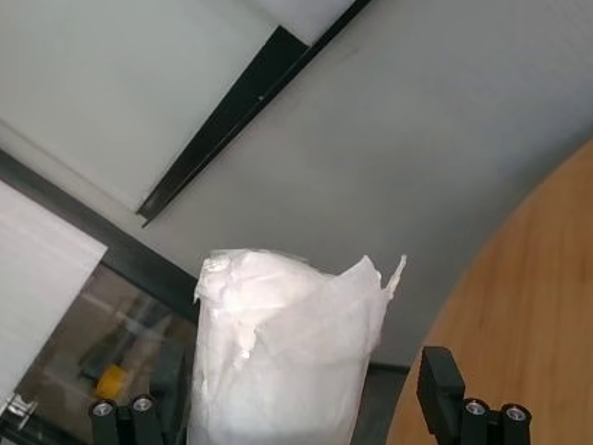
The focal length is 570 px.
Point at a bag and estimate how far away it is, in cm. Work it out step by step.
Location: (280, 361)
Endpoints: (193, 363), (365, 375)
Size in pixels = √((365 − 193)² + (375 − 363)²) = 172 px
Actual size ≈ 4.3 cm
Distance from the camera = focal length × actual size / size in pixels = 570 × 4.3 / 172 = 14.2 cm
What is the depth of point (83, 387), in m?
3.847
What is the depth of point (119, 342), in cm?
393.9
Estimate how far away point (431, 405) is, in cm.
15.4
